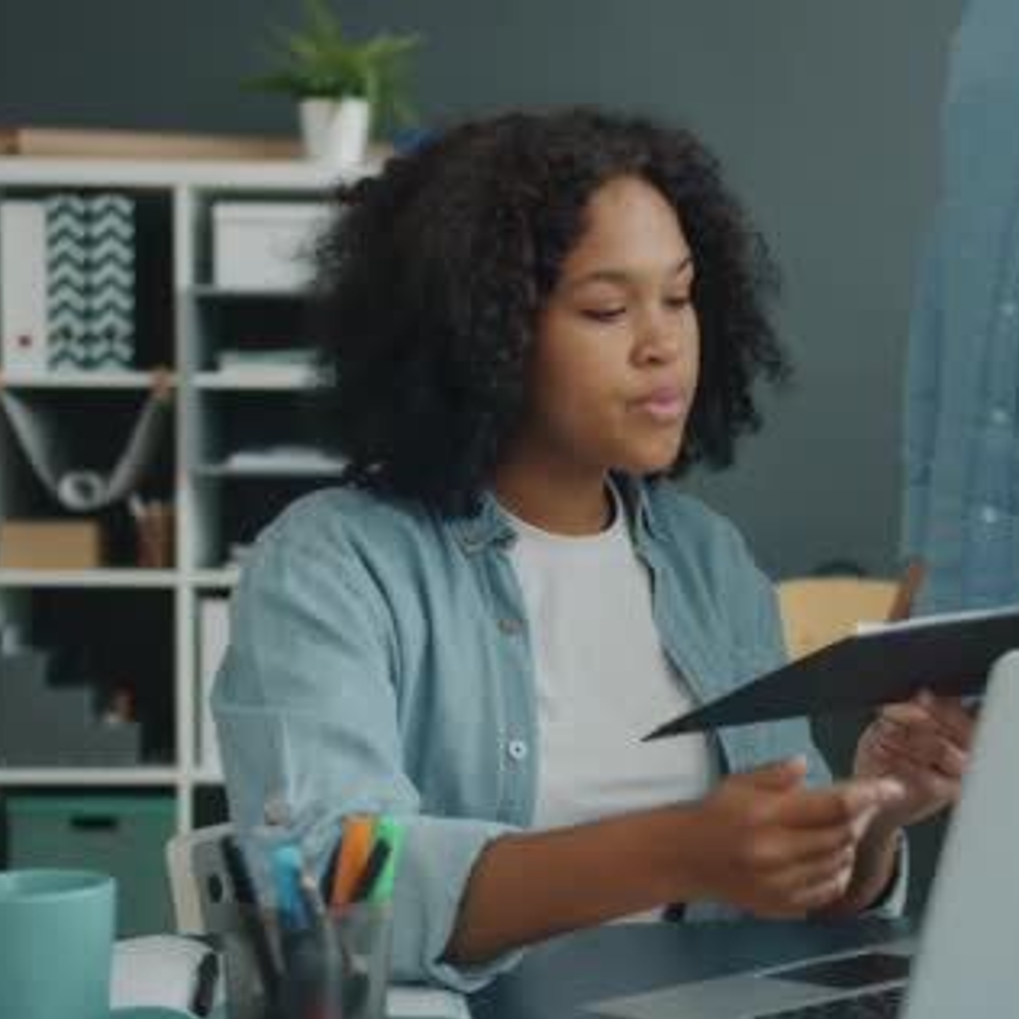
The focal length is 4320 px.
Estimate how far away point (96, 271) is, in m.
7.912
